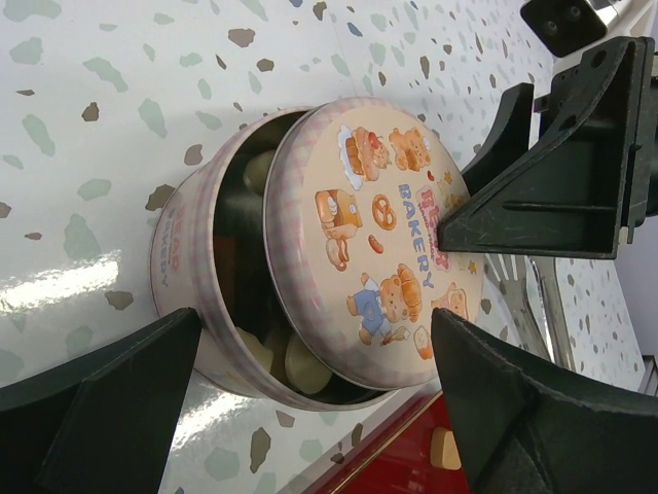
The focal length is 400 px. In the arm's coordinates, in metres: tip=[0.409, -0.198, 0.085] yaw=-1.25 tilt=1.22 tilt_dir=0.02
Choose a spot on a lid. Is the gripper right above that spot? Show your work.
Lid: pixel (364, 180)
Spot straight below the gripper: (313, 316)
Offset right in the picture ≈ 0.018 m
Offset up in the picture ≈ 0.057 m
Picture right, in the arm's axes = (cos(yaw), sin(yaw)) = (cos(-1.25), sin(-1.25)) = (0.315, -0.949)
Picture up, in the arm's axes = (-sin(yaw), cos(yaw)) = (0.949, 0.315)
Move = offset right × picture right + offset up × picture up = 0.018 × (0.315, -0.949) + 0.057 × (0.949, 0.315) = (0.060, 0.001) m
Goal = tip + move = (0.409, -0.198) + (0.060, 0.001) = (0.469, -0.197) m
Distance to move = √(0.060² + 0.001²) = 0.060 m
Lined up (within 0.02 m)? 0.060 ≥ 0.02, so no
